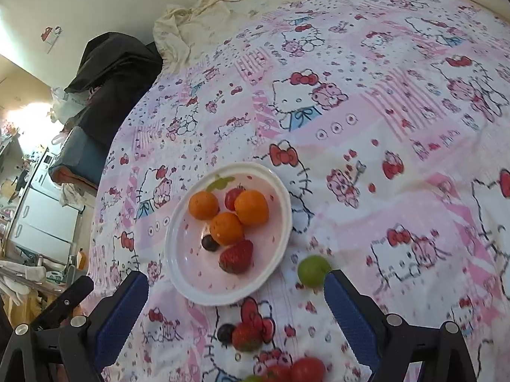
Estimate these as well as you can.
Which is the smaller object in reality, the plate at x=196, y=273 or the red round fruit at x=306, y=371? The red round fruit
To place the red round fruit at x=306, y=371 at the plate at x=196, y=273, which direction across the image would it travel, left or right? Left
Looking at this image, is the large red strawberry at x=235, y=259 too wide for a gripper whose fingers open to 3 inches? No
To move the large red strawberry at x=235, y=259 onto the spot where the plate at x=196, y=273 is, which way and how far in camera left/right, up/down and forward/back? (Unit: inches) Left 2.2 inches, down 1.3 inches and forward 2.1 inches
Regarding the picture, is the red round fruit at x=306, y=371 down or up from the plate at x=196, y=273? Down
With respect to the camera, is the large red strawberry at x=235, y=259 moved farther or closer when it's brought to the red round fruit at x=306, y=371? Closer
